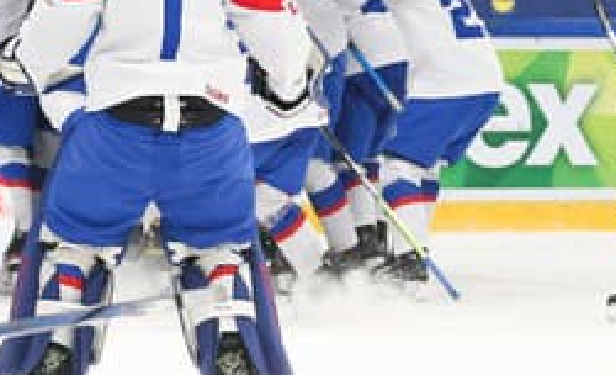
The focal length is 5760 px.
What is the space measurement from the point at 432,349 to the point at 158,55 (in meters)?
3.41

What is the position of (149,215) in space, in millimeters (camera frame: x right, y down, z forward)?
(-567, 101, 20530)

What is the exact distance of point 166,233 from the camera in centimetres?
1286

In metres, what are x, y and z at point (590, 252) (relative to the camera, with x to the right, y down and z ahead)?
(1.04, 0.24, 21.27)

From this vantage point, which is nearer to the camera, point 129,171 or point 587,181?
point 129,171

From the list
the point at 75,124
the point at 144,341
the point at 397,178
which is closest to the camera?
the point at 75,124

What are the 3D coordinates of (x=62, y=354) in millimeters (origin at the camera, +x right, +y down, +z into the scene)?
(-554, 376, 13010)

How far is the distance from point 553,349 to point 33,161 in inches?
123

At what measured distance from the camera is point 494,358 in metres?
15.6

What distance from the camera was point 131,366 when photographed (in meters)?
15.1

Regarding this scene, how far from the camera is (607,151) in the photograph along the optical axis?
2249cm

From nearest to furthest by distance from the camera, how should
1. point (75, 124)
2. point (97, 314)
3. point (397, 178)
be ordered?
point (97, 314)
point (75, 124)
point (397, 178)

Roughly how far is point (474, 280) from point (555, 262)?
95 cm

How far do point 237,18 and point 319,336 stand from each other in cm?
361

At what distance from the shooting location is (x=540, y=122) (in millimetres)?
22357

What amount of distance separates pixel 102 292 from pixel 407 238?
5.58 m

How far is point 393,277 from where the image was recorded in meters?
19.0

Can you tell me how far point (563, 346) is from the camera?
52.9 feet

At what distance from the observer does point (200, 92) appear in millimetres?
12770

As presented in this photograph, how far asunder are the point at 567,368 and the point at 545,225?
23.7 ft

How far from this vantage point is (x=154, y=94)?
1271 cm

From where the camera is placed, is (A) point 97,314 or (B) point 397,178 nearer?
(A) point 97,314

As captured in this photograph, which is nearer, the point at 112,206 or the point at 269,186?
the point at 112,206
